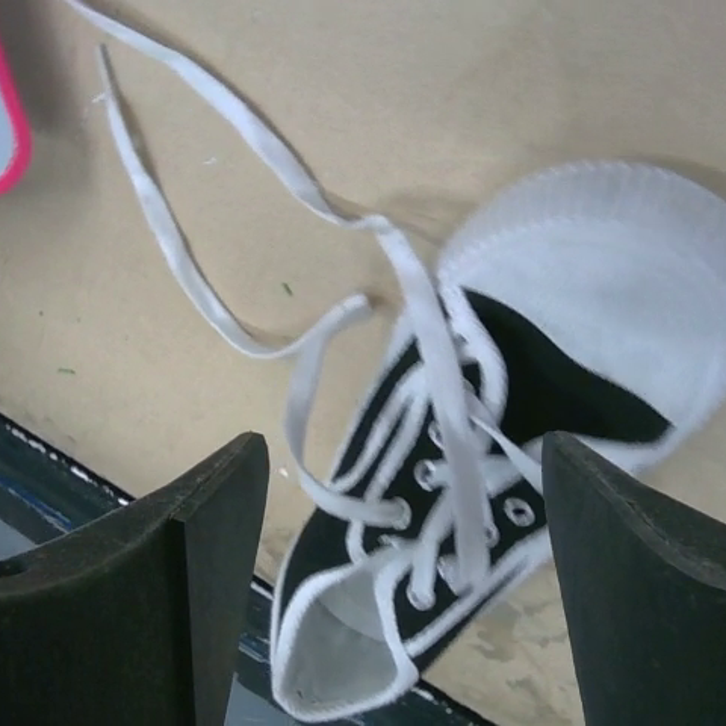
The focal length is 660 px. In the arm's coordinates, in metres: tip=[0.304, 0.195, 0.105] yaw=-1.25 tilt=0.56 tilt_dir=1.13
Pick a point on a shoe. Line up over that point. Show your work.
Shoe: at (578, 328)
Going straight down, the gripper lands at: (481, 340)
Offset right in the image ~ 0.027 m
Offset up in the image ~ 0.009 m
Image right, in the arm's axes = (cos(yaw), sin(yaw)) = (cos(-1.25), sin(-1.25)) = (0.315, -0.949)
Image up, in the arm's axes = (-sin(yaw), cos(yaw)) = (0.949, 0.315)
Move = offset right * image right + offset up * image up = 0.027 * (0.315, -0.949) + 0.009 * (0.949, 0.315) = (0.017, -0.023) m
Target = tip + move = (0.304, 0.195) + (0.017, -0.023) = (0.321, 0.172) m
Length of the move = sqrt(0.017**2 + (-0.023)**2) = 0.029 m
Lined up before moving (within 0.02 m)? 0.029 >= 0.02, so no
